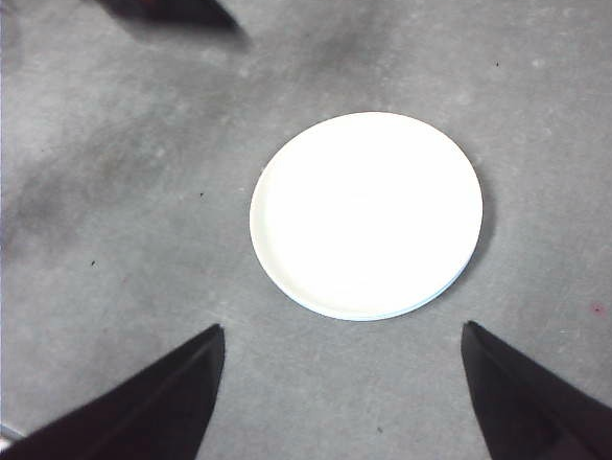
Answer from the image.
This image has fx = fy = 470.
end effector tip to the white plate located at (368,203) distance	324mm
